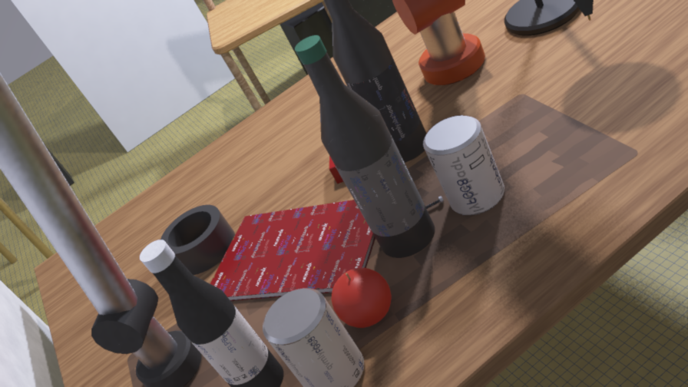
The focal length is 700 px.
**Okay, the book at x=294, y=251 versus the point at x=242, y=215: which one's closer to the camera?**
The book at x=294, y=251.

**Let me know the depth of the bottle at x=367, y=158.**
79.7 centimeters.

**Identify whichever of the point at x=340, y=56 and the point at x=253, y=171 lies farther from the camera.**
The point at x=253, y=171.

**how far the book at x=294, y=251 from the bottle at x=367, y=158**
24.0 centimeters.

**How far does the point at x=229, y=11 lie from the point of view of this shot?**
242.3 centimeters.

**The point at x=413, y=84 and the point at x=481, y=206: which one is nearer to the camera?**
The point at x=481, y=206.

**Tell me the distance between the point at x=229, y=11 and the point at x=481, y=206.**
176.9 centimeters.

**What distance is the point at x=418, y=13 from the camera at?**
108.3 centimeters.

